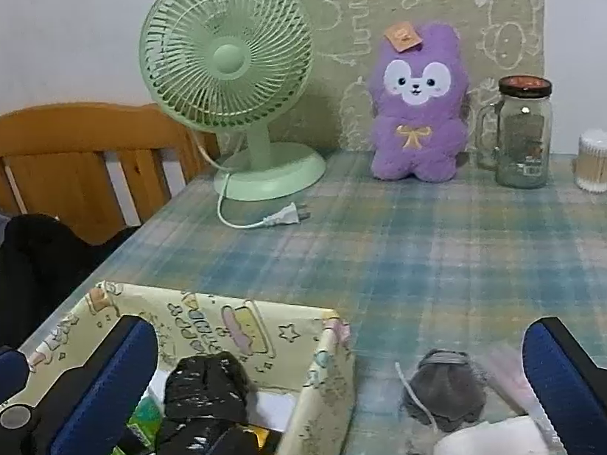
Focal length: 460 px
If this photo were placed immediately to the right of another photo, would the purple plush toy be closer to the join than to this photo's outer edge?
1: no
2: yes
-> 1
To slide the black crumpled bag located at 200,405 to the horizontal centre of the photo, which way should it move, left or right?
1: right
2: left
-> 1
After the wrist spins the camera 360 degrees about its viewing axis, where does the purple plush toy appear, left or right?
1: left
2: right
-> 2
